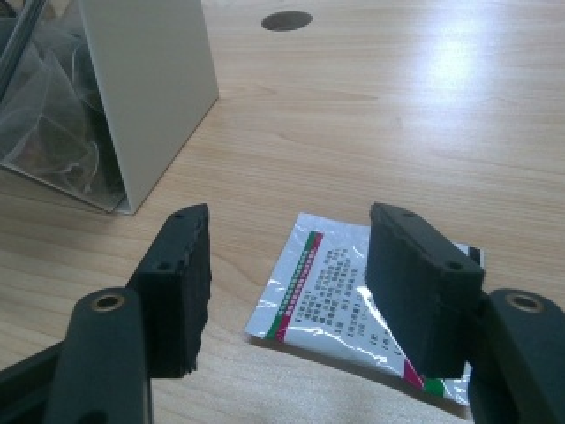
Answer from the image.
Q: the white sachet seen at column 343, row 295 vs the beige side panel seen at column 143, row 87, which is further away
Reply in plain English.
A: My answer is the beige side panel.
Q: I need to know if the spot at pixel column 193, row 142 is closer than 440 millimeters to the camera. Reply YES or NO.
A: YES.
Q: Which is closer: the spot at pixel column 128, row 113, the spot at pixel column 55, row 18? Reply in plain English.
A: Should be the spot at pixel column 55, row 18.
Q: Can you tell me which is farther away, the spot at pixel column 251, row 281 or the spot at pixel column 327, row 318? Reply in plain English.
A: The more distant is the spot at pixel column 251, row 281.
Q: Find the distance between the spot at pixel column 112, row 22 and the camera. Use millimetres. Reply in plain English.
A: Its depth is about 170 millimeters.
Q: How far would I have to move to get from the white sachet seen at column 343, row 295 to the beige side panel seen at column 143, row 87 in a straight line, in millimetres? Reply in plain English.
A: They're about 147 millimeters apart.
Q: Distance between the spot at pixel column 112, row 22 and the spot at pixel column 55, row 18 please
Use millimetres. Reply in plain English.
A: Just about 26 millimeters.
Q: i need the depth for the spot at pixel column 511, row 317
Use millimetres. Reply in plain English.
A: The depth is 63 millimeters.
